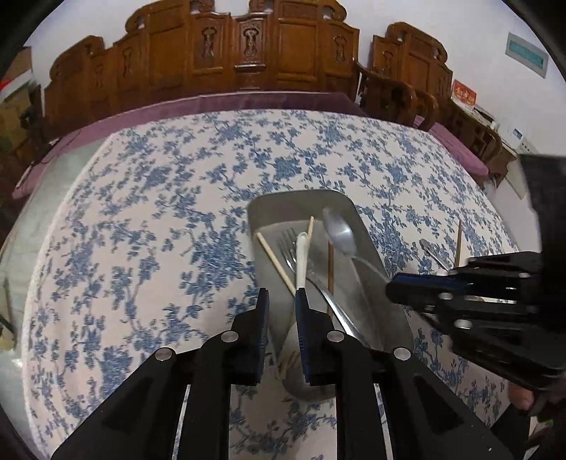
What distance separates the point at (208, 75) from the camera?
=> Approximately 84.5 cm.
Quick one: how much further out is the point at (198, 314) than the point at (350, 357)?
=> Approximately 13.9 cm.
What distance is the point at (178, 125) from the camera at?
=> Approximately 44.4 cm.
How far from the camera would you say the point at (300, 298) is?
=> Approximately 11.5 cm.
Work out which of the point at (287, 86) and the point at (313, 282) is closer to the camera.
=> The point at (313, 282).
Report the point-to-point distance between the point at (350, 357) and the point at (313, 282).
=> Approximately 17.0 cm.
